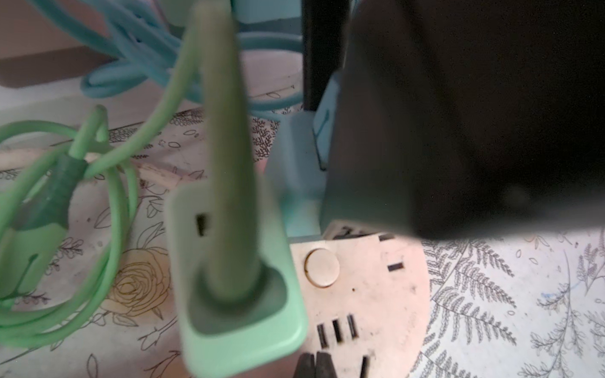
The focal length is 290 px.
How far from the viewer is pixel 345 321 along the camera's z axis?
10.7 centimetres

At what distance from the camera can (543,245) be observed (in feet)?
0.616

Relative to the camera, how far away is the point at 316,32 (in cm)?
6.7

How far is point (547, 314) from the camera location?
6.57 inches

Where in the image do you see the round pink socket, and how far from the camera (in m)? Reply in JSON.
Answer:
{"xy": [370, 304], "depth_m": 0.112}

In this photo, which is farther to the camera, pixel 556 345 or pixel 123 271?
pixel 556 345

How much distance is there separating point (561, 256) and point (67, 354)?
0.920ft

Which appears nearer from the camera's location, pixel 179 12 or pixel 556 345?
pixel 179 12

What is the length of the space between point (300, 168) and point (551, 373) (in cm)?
19.3

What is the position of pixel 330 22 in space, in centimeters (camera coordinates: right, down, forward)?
(0.6, -3.5, 6.5)

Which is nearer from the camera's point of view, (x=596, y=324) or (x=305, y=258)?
(x=305, y=258)

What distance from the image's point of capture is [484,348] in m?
0.148

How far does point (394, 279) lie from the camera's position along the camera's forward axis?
117 mm

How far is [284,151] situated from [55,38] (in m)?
0.084

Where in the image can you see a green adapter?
(237, 336)

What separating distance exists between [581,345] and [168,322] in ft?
0.777

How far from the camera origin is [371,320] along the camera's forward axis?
0.110 m

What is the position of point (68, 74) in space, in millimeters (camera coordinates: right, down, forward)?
(-84, -38, 109)

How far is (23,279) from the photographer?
80 mm
